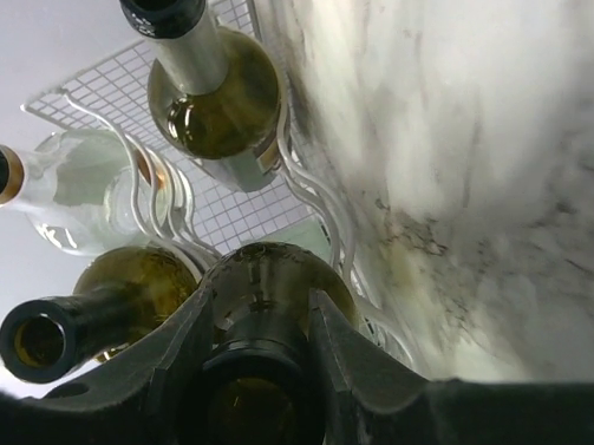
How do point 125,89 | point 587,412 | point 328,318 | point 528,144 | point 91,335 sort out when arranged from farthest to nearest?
point 125,89 > point 91,335 > point 328,318 > point 528,144 > point 587,412

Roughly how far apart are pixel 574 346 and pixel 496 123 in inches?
1.60

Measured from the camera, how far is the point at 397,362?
8.8 centimetres

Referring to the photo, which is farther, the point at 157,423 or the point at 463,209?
the point at 463,209

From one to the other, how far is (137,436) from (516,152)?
0.07m

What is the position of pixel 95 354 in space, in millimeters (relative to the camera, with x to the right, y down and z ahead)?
(-79, 52, 177)

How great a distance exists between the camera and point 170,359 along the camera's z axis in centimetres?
8.8

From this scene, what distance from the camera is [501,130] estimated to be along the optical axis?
7.1 centimetres

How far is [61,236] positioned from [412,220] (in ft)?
0.79

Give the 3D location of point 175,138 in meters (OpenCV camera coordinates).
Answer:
(-0.067, -0.046, 0.255)

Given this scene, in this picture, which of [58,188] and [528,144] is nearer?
[528,144]

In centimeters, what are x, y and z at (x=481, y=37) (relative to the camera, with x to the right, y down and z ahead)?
(2.5, -2.5, 6.5)

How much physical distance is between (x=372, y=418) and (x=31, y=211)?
0.811 ft

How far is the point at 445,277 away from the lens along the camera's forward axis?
0.14 m

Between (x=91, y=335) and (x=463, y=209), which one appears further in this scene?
(x=91, y=335)

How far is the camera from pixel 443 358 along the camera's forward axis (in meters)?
0.20

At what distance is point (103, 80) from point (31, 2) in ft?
0.23

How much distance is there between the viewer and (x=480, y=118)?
0.247 ft

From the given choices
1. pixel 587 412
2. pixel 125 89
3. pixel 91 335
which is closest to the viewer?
pixel 587 412

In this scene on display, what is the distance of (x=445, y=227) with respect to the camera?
0.390 feet

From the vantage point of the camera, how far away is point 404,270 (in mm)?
202

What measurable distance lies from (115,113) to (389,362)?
0.31 m

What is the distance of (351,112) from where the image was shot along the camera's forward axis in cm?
16.5
